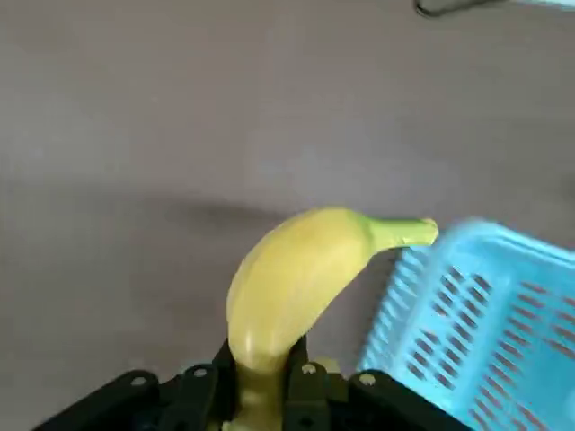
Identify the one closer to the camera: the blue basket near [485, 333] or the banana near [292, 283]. That's the banana.
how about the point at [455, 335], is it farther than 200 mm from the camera yes
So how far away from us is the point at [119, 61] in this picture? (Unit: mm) It's about 449 mm away.
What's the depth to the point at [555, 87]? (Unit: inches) The depth is 17.6 in.
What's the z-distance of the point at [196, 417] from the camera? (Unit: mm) The depth is 82 mm.
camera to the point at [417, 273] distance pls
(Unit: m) Around 0.331 m.
